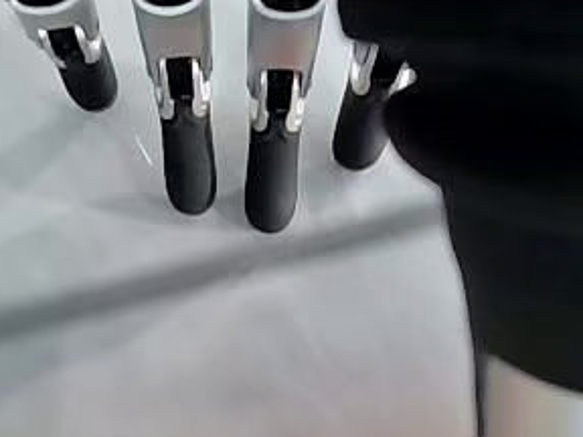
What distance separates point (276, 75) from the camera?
0.151 metres

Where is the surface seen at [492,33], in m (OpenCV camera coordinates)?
(0.016, -0.015, 0.054)

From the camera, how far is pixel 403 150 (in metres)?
0.069

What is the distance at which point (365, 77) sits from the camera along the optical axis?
165 mm

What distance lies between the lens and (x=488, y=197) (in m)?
0.057

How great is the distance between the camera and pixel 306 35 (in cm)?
14.2

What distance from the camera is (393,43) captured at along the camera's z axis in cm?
6.5

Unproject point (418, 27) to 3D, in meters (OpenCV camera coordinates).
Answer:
(0.012, -0.018, 0.060)

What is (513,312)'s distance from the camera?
2.43 inches

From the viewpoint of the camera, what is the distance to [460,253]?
0.067 metres

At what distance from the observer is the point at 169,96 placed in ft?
0.511

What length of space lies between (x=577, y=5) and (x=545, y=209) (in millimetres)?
16

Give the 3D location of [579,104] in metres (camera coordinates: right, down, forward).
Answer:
(0.022, -0.009, 0.051)
